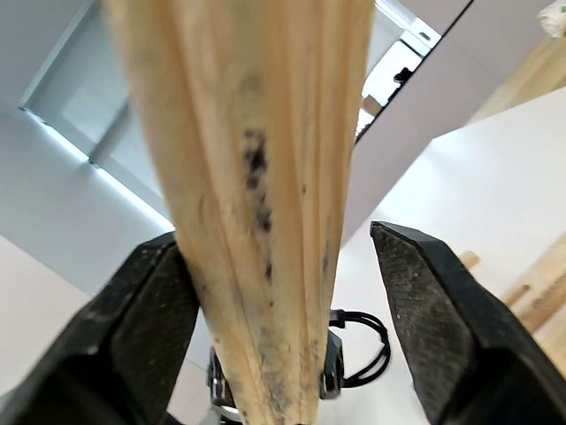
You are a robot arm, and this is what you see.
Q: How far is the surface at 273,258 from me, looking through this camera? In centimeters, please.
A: 6.9
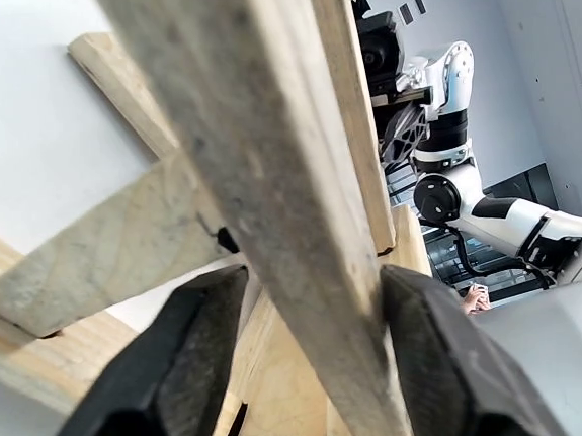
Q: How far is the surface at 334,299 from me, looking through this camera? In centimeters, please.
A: 6.8
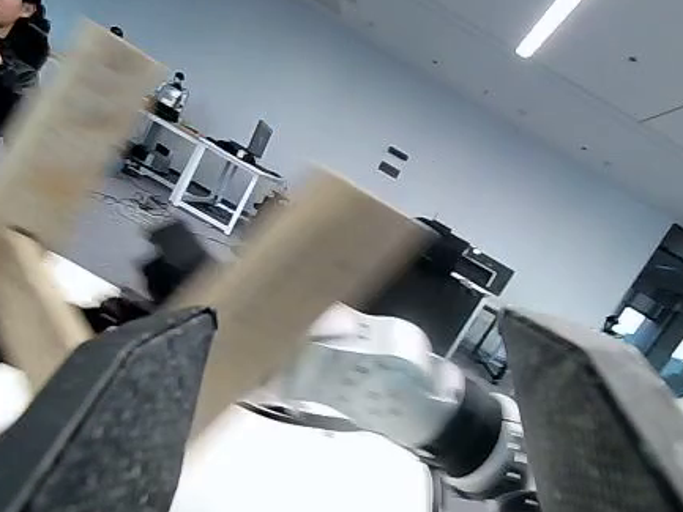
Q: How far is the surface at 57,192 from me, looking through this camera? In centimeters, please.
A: 21.4
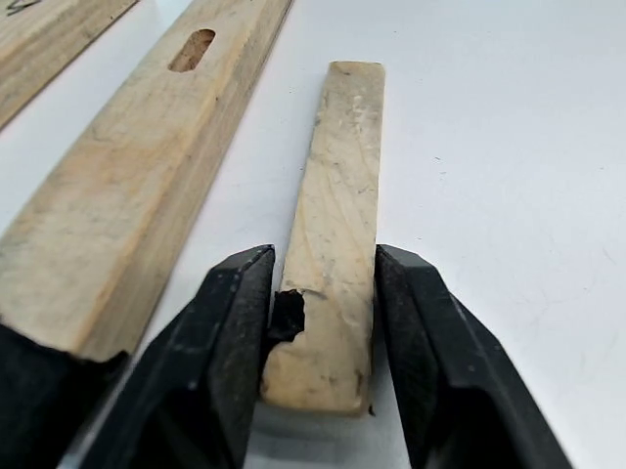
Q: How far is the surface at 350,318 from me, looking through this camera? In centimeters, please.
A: 7.9
